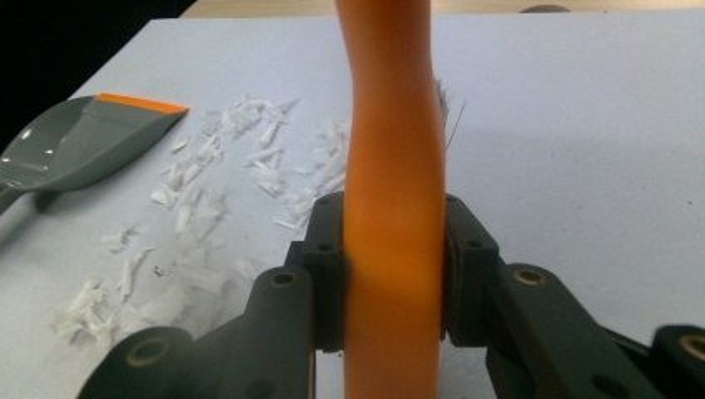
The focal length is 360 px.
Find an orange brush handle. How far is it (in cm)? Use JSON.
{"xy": [394, 190], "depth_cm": 8.0}
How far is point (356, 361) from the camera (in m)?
0.083
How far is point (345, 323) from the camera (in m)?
0.083
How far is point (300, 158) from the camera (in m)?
0.279
